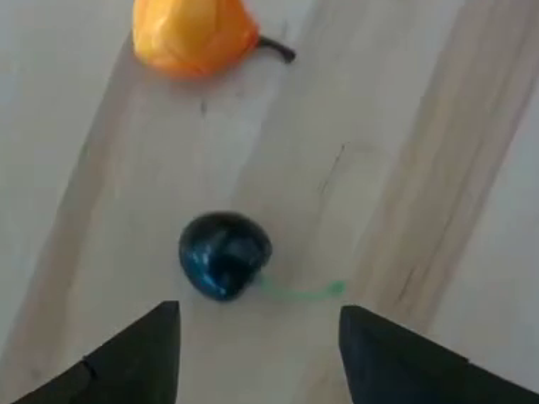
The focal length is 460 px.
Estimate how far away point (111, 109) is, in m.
0.138
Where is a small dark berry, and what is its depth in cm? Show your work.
Position in the image: (226, 255)
Edges: (185, 226), (255, 278)
Apparent size = √((255 − 185)² + (278 − 226)²) = 87 px
Physical size ≈ 2.5 cm
Depth = focal length × physical size / apparent size = 460 × 2.5 / 87 = 13.2 cm
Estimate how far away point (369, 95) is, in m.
0.146
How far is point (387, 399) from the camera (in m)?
0.082
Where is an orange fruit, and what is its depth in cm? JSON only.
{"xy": [192, 24], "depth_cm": 11.4}
